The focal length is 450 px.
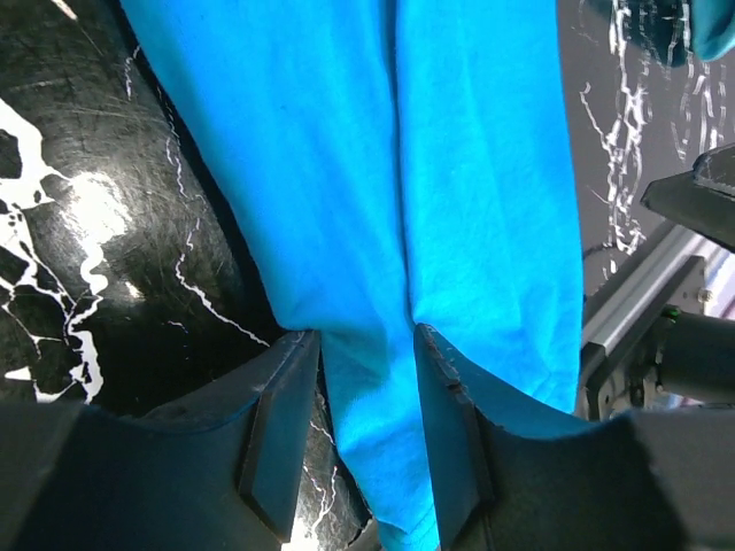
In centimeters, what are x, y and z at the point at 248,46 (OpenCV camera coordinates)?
(-3.2, -6.1, 11.6)

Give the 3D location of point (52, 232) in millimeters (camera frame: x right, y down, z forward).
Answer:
(-75, -11, 105)

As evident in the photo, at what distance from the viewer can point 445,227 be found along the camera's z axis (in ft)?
0.555

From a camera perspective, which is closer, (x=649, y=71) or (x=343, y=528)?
(x=343, y=528)

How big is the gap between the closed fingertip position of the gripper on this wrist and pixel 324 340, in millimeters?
13

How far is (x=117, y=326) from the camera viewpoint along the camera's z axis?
116 mm

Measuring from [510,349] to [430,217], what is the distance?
3.06 inches

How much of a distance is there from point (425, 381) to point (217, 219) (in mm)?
77

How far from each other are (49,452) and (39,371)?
9.1 cm

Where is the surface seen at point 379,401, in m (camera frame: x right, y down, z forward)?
(0.004, 0.045, 0.165)

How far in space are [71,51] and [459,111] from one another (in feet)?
0.387

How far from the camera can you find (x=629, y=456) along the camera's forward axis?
3.6cm

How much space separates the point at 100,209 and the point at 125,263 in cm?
1.5

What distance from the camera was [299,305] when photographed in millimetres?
137

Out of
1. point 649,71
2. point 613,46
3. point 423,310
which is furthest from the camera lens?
point 649,71

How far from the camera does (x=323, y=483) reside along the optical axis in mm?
166

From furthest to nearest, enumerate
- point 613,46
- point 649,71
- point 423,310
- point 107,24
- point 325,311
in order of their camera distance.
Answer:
point 649,71, point 613,46, point 423,310, point 325,311, point 107,24

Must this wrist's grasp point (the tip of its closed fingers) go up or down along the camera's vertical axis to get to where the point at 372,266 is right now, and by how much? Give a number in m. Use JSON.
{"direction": "up", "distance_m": 0.024}

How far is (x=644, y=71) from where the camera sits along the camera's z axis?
11.31 inches

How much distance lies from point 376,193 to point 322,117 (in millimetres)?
31

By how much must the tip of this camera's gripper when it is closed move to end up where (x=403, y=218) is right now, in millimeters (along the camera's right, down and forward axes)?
(14, -41, 12)

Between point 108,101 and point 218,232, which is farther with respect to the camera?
point 218,232

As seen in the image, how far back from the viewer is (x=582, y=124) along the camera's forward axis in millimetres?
247

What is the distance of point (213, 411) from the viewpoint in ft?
0.249

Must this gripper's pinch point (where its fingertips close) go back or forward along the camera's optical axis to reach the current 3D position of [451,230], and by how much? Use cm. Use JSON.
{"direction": "forward", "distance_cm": 2.2}

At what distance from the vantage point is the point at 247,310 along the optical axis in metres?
0.138

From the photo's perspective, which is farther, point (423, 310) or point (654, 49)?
point (654, 49)
